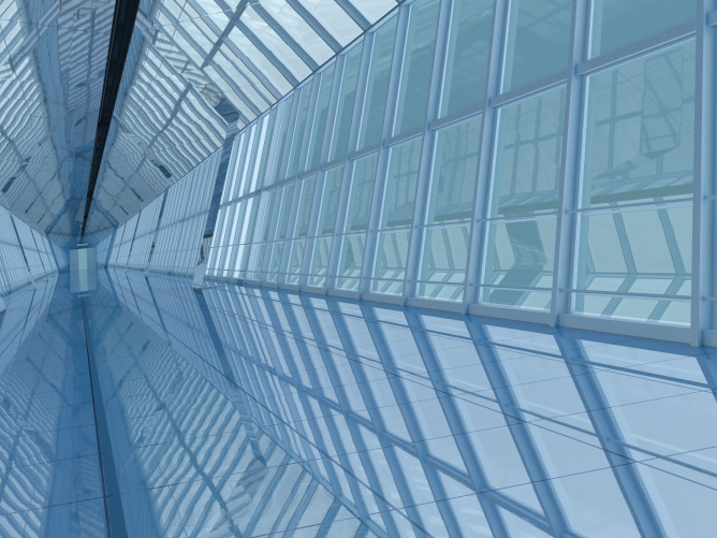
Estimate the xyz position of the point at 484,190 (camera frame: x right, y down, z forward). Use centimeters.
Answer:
(143, -86, 1070)

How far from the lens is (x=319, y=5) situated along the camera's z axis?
12692 millimetres

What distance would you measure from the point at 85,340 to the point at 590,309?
27338 mm

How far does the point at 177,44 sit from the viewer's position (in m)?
12.4

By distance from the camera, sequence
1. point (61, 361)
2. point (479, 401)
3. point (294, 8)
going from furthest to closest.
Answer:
point (294, 8)
point (61, 361)
point (479, 401)

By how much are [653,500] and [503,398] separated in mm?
2086

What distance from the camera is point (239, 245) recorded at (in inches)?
964

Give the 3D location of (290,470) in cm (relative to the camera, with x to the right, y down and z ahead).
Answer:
(-31, 84, 457)

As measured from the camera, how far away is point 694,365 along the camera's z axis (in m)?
6.07

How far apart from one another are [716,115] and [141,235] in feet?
186

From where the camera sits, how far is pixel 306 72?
19985 mm

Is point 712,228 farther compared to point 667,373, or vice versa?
point 712,228

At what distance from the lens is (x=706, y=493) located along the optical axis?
143 inches

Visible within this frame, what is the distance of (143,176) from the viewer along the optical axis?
37688 mm

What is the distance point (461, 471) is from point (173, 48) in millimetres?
9630

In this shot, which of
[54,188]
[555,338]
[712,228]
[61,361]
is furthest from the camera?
[54,188]

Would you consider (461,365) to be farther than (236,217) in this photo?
No

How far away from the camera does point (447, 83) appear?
3398cm

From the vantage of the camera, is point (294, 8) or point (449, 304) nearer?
point (449, 304)

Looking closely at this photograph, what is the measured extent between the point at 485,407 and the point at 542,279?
29972 mm

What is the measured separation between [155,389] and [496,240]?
1038 inches

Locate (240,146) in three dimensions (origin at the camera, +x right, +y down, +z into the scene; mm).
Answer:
(-3095, -3070, 24459)

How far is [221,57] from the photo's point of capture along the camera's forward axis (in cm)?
1456
